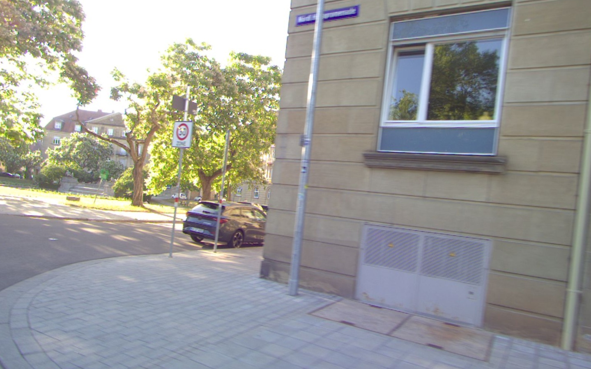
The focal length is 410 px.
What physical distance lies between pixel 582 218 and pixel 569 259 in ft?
1.70

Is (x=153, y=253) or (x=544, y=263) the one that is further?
(x=153, y=253)

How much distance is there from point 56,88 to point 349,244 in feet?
91.9

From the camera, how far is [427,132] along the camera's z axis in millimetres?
6320

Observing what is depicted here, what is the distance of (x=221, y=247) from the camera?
43.4 feet

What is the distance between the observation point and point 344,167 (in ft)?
22.4

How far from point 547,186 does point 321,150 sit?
135 inches

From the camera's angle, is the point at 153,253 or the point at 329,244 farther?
the point at 153,253

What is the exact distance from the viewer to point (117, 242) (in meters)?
10.9

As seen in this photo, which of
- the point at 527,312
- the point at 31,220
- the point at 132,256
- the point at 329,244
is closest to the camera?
the point at 527,312

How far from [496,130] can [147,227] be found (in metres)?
14.1

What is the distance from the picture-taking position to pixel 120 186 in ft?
218

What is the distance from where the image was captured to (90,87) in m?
23.8

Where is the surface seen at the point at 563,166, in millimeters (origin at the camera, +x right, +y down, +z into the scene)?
(3492, -215, 5279)

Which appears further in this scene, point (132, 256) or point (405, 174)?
point (132, 256)

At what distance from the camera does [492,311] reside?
5506 millimetres

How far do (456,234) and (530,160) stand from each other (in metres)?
1.36

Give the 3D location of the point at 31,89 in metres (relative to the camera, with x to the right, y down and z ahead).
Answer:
(-17.48, -6.01, 27.38)

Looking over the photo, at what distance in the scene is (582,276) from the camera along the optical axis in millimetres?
5072

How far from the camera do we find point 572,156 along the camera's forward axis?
525cm

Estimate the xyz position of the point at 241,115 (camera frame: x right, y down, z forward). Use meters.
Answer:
(-4.58, -5.57, 34.51)

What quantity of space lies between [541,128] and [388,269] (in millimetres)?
2849

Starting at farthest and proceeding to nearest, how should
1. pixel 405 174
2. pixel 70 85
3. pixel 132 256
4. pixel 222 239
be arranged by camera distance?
pixel 70 85
pixel 222 239
pixel 132 256
pixel 405 174
